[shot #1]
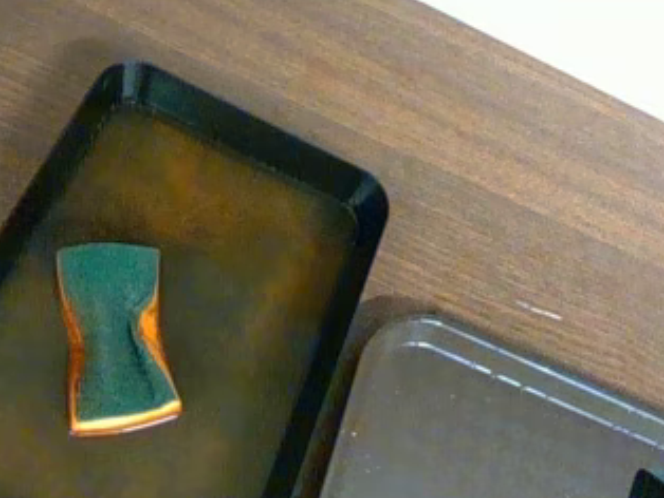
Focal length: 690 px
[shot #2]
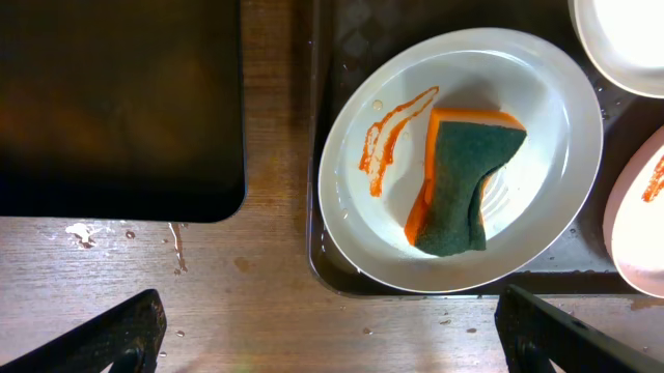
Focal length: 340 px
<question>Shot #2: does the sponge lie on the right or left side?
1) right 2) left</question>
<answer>1)</answer>
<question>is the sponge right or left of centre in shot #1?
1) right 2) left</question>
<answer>2)</answer>
